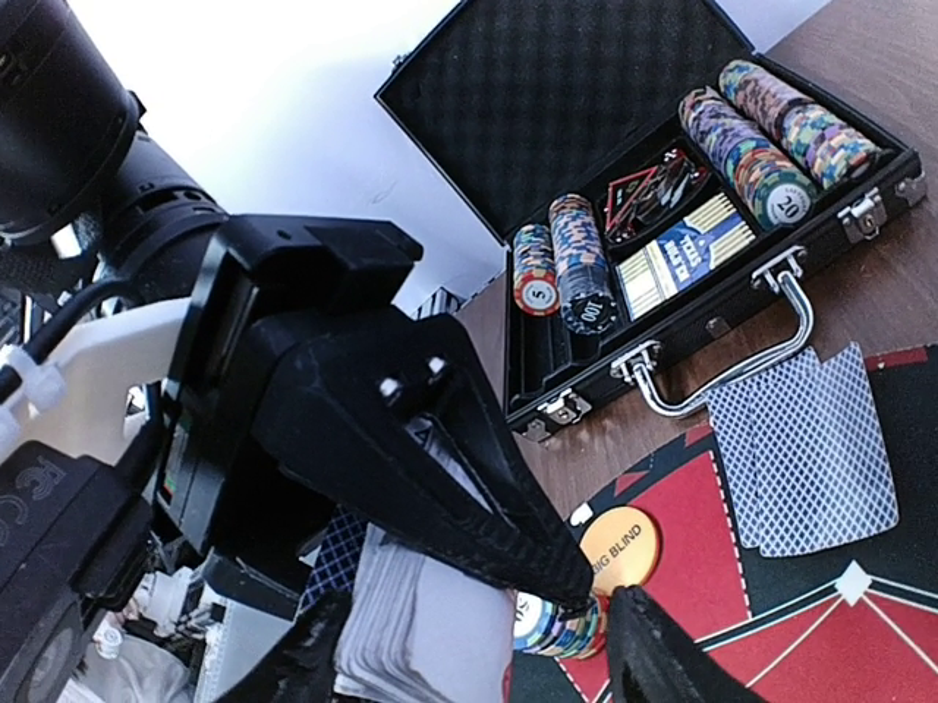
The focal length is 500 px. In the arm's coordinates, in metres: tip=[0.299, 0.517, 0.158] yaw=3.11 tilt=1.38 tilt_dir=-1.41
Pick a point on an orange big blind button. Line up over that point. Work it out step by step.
Orange big blind button: at (623, 549)
Going straight down, the gripper lands at: (483, 614)
Offset right in the picture ~ -0.038 m, after correcting for the viewing angle (in raw pixels, the point is right of the landing spot)
Offset up in the picture ~ 0.077 m
Picture right, in the arm's axes = (cos(yaw), sin(yaw)) = (cos(3.11), sin(3.11)) = (-1.000, 0.032)
Picture up, in the arm's axes = (-sin(yaw), cos(yaw)) = (-0.032, -1.000)
Move = offset right * picture right + offset up * picture up = -0.038 * (-1.000, 0.032) + 0.077 * (-0.032, -1.000) = (0.036, -0.078) m
New position = tip + move = (0.299, 0.517) + (0.036, -0.078) = (0.335, 0.439) m
Length of the move = sqrt(0.036**2 + (-0.078)**2) = 0.086 m
Lined up before the move (within 0.02 m)? 0.086 >= 0.02, so no
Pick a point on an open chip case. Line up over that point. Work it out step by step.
Open chip case: at (660, 88)
Going straight down, the gripper lands at: (483, 614)
Offset right in the picture ~ 0.140 m
Offset up in the picture ~ 0.386 m
Picture right, in the arm's axes = (cos(yaw), sin(yaw)) = (cos(3.11), sin(3.11)) = (-1.000, 0.032)
Picture up, in the arm's axes = (-sin(yaw), cos(yaw)) = (-0.032, -1.000)
Move = offset right * picture right + offset up * picture up = 0.140 * (-1.000, 0.032) + 0.386 * (-0.032, -1.000) = (-0.152, -0.382) m
New position = tip + move = (0.299, 0.517) + (-0.152, -0.382) = (0.147, 0.135) m
Length of the move = sqrt((-0.152)**2 + (-0.382)**2) = 0.411 m
Lined up before the move (within 0.02 m)? 0.411 >= 0.02, so no
